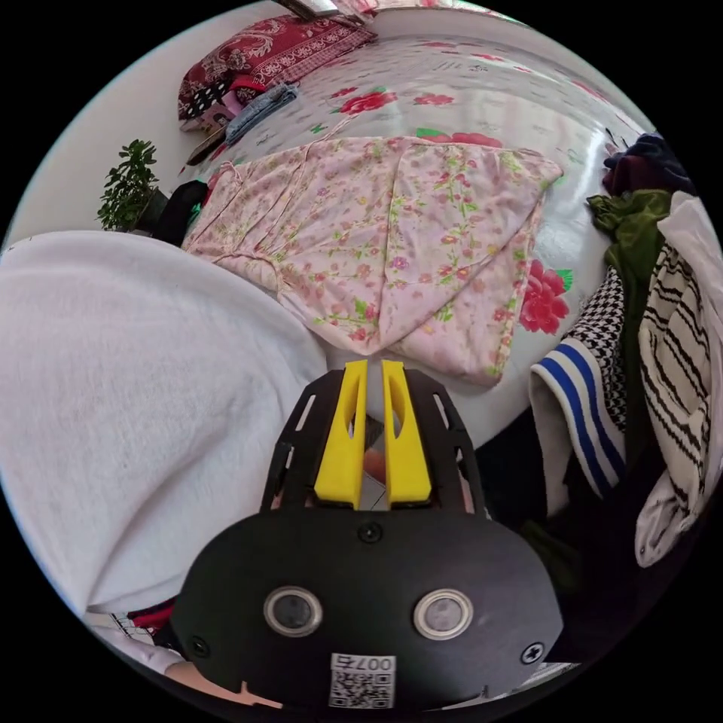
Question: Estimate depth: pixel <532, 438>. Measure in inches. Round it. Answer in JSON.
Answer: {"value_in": 6}

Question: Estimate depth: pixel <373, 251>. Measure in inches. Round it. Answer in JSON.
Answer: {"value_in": 9}

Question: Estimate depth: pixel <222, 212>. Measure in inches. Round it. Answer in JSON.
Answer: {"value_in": 15}

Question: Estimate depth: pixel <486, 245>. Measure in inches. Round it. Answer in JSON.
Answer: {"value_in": 7}

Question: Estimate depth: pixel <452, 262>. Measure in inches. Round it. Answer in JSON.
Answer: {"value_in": 8}

